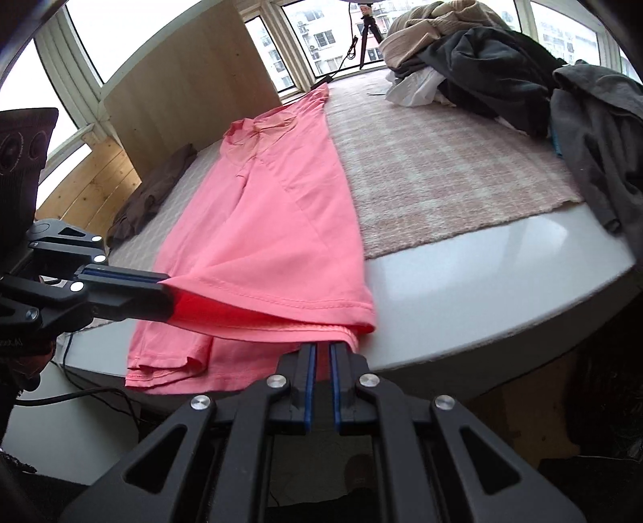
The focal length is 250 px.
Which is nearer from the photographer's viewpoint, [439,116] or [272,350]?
[272,350]

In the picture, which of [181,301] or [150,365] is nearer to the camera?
[181,301]

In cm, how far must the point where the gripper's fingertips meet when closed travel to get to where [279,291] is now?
3.8

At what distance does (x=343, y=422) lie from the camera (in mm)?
64

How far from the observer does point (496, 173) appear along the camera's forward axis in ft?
0.55

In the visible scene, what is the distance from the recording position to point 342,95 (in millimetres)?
446

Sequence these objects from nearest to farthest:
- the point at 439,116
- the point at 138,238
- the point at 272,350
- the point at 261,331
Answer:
the point at 261,331 < the point at 272,350 < the point at 439,116 < the point at 138,238

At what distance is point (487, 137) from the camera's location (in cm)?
20.2

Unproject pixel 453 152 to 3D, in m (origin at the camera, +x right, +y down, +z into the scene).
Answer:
(0.130, -0.114, 0.202)

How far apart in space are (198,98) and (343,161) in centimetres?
55.8

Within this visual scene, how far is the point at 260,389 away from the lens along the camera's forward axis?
73 mm

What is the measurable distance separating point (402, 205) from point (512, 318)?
0.384 ft

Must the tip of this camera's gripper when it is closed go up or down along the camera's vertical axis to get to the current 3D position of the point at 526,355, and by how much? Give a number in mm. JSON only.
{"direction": "down", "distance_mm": 22}

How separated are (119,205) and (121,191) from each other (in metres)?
0.06

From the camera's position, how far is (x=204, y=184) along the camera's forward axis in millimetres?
352

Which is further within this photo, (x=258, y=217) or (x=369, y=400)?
(x=258, y=217)

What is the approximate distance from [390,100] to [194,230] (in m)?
0.34

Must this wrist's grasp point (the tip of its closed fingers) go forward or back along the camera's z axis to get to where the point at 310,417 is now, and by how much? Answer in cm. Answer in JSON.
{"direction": "back", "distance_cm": 6.3}

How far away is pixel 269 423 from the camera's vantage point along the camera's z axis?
6.2cm

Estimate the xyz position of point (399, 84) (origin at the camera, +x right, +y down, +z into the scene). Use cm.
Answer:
(11.8, -27.8, 29.0)

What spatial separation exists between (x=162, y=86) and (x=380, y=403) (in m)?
0.82

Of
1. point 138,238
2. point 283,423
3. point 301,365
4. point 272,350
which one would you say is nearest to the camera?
point 283,423

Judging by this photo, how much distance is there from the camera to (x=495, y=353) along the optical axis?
10.8cm

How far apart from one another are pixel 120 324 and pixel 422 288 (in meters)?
0.34

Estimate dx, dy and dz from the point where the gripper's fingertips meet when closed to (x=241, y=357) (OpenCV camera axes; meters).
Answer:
(-0.053, 0.022, 0.017)

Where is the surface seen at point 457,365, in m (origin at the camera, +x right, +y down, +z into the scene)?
(0.074, 0.054, 0.113)

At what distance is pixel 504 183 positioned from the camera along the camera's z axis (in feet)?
0.51
